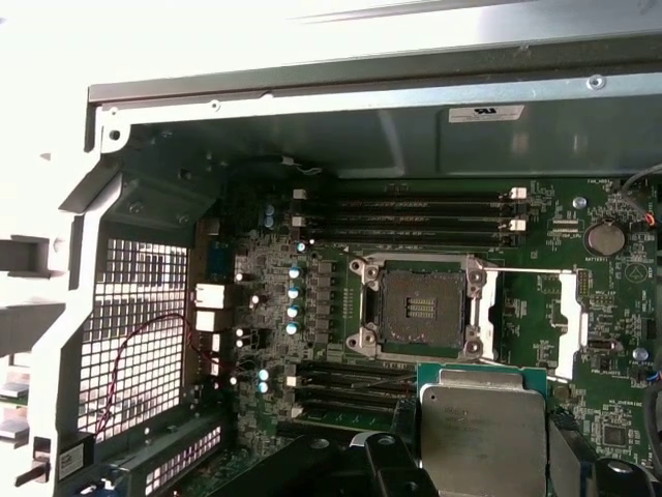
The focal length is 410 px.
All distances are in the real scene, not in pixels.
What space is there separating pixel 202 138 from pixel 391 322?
0.181m

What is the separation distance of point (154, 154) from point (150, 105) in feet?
0.141

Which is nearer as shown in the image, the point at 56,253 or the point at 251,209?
the point at 56,253

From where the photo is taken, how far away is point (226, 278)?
0.332 meters

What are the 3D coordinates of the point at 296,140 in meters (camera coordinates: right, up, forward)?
(-0.019, 0.064, 0.230)

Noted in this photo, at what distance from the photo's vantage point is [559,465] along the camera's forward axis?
4.81 inches

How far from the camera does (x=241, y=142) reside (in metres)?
0.235

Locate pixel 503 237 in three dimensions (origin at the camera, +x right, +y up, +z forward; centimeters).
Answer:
(12.0, 1.2, 28.6)

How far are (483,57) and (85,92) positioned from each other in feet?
0.544

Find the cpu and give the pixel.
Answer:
(483, 433)

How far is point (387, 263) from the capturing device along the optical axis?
12.10 inches

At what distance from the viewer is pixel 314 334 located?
0.320 metres

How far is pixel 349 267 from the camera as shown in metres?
0.314

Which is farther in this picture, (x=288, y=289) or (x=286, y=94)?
(x=288, y=289)

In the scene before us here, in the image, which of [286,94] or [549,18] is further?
[549,18]

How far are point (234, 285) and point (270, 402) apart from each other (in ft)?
0.328

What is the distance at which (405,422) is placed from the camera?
0.136 metres

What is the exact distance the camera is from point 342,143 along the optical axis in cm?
23.2
